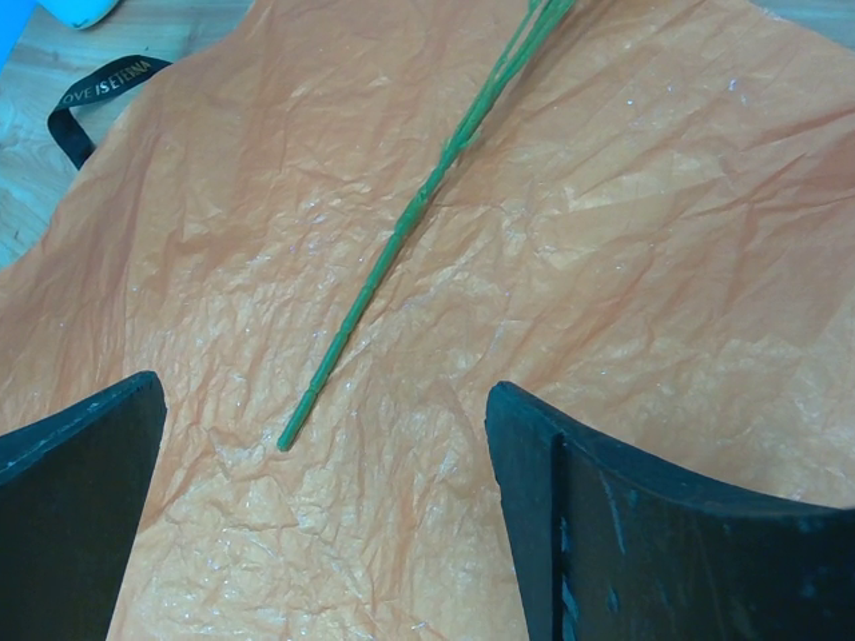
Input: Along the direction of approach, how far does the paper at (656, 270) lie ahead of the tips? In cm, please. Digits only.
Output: 7.2
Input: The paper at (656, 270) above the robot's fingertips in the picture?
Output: yes
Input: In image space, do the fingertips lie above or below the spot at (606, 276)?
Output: below
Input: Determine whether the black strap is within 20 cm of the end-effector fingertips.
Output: no
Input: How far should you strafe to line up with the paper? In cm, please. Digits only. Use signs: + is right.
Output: 12.4
